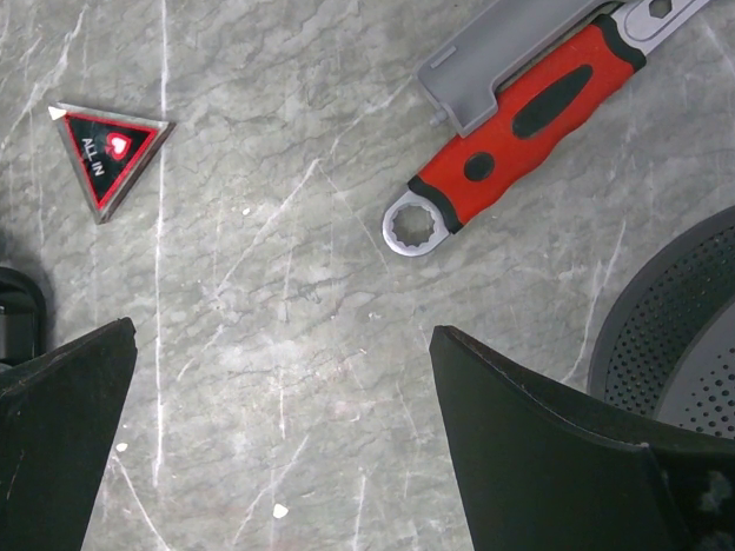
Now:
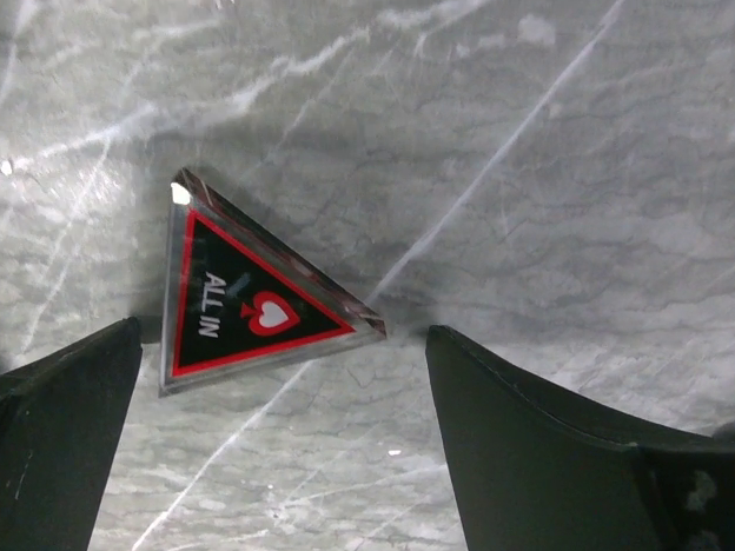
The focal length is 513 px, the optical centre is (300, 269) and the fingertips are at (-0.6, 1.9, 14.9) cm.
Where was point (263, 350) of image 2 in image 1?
[127, 168]
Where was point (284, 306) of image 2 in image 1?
[121, 136]
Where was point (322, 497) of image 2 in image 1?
[232, 273]
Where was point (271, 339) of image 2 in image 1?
[126, 158]
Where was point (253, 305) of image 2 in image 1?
[108, 144]
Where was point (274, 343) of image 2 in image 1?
[129, 160]
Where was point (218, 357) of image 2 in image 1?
[111, 184]
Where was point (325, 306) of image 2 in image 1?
[139, 126]
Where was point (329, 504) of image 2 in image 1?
[240, 278]
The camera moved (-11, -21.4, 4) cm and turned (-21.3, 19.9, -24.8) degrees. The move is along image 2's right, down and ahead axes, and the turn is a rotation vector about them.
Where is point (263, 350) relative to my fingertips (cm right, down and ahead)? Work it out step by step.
In image 1: (127, 168)
Lens distortion: small
Corrected for the turn = (127, 168) rotated by (21.3, -19.9, 24.8) degrees = (-29, -252)
Parallax in y = -252 - 350 = -602 px
Pixels from centre = -252 - 269 = -521 px
Depth = (focal length × move down - pixels from centre × move ahead) / parallax = (513 × (-21.4) - (-521) × 4) / (-602) = (-10978.2 - (-2084)) / (-602) = -8894.2 / (-602) = 14.8 cm
Right of the camera = (x - centre x) × depth / focal length = (263 - 300) × 14.8 / 513 = -1.1 cm
Down from the camera = (y - centre y) × depth / focal length = (350 - 269) × 14.8 / 513 = 2.3 cm
From the fingertips = (right, down, depth) - fingertips = (-1.1, 2.3, 14.8) - (-0.6, 1.9, 14.9) = (-0.5, 0.4, -0.1) cm
Between the fingers? yes
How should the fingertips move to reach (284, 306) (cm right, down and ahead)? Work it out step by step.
In image 1: (121, 136)
Lens distortion: small
Corrected for the turn = (121, 136) rotated by (21.3, -19.9, 24.8) degrees = (-25, -312)
Parallax in y = -312 - 306 = -618 px
Pixels from centre = -312 - 269 = -581 px
Depth = (focal length × move down - pixels from centre × move ahead) / parallax = (513 × (-21.4) - (-581) × 4) / (-618) = (-10978.2 - (-2324)) / (-618) = -8654.2 / (-618) = 14.0 cm
Right of the camera = (x - centre x) × depth / focal length = (284 - 300) × 14.0 / 513 = -0.4 cm
Down from the camera = (y - centre y) × depth / focal length = (306 - 269) × 14.0 / 513 = 1.0 cm
From the fingertips = (right, down, depth) - fingertips = (-0.4, 1.0, 14.0) - (-0.6, 1.9, 14.9) = (0.2, -0.9, -0.9) cm
Between the fingers? maybe
